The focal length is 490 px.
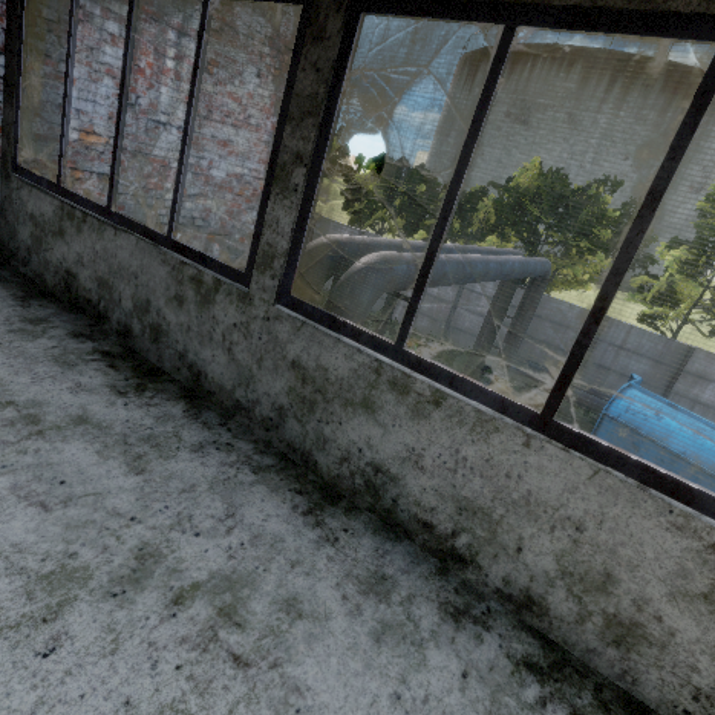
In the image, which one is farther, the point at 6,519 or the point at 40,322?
the point at 40,322

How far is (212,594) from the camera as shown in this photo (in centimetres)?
185

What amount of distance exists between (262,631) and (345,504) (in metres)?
0.90

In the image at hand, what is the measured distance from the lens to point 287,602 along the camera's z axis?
1.94m

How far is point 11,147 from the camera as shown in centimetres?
397

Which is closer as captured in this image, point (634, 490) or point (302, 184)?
point (634, 490)

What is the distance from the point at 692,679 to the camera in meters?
1.98

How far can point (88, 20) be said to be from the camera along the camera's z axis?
423cm

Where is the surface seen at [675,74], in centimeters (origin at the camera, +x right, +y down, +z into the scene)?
(4290, -3869, 7042)

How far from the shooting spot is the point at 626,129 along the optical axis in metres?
73.1

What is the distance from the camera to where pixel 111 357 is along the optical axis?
3.27m

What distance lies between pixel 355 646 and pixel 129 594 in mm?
861

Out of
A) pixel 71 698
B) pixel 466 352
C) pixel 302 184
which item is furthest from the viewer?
pixel 466 352

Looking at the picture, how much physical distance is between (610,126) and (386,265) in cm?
8216

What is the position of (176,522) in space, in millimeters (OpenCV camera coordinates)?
(-808, 731, 2118)

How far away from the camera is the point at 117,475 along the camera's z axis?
2.26 m

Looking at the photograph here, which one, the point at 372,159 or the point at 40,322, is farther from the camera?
the point at 372,159

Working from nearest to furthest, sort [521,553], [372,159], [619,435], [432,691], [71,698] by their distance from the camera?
[71,698] < [432,691] < [521,553] < [619,435] < [372,159]

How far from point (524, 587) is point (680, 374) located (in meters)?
20.1

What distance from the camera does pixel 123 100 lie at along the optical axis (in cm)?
315

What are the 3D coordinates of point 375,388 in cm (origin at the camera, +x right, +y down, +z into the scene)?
(8, 15, 248)

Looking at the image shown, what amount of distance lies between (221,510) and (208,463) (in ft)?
1.19

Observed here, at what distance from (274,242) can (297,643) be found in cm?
190
